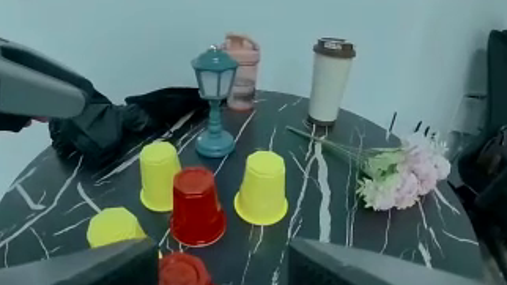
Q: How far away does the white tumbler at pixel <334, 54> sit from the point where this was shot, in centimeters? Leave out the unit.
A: 43.7
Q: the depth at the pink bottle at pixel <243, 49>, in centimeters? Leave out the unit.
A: 53.3
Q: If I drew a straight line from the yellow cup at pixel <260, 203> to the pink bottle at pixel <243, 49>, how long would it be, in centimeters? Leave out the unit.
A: 36.9
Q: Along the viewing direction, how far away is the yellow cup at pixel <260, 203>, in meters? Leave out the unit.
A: 0.288
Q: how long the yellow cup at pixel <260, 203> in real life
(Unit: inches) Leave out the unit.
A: 3.8
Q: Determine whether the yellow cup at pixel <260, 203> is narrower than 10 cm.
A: Yes.
